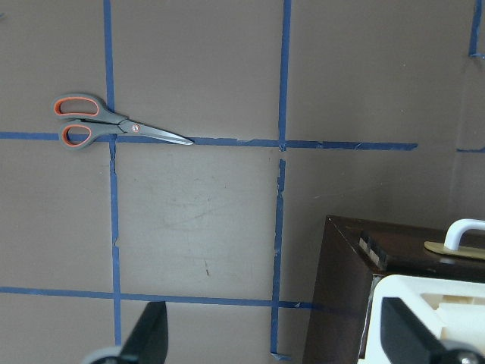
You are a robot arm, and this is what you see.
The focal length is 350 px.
- the white bar handle left or right of hand: right
- the white bar handle forward distance from tips along the gripper's pointing direction (meters): 0.171
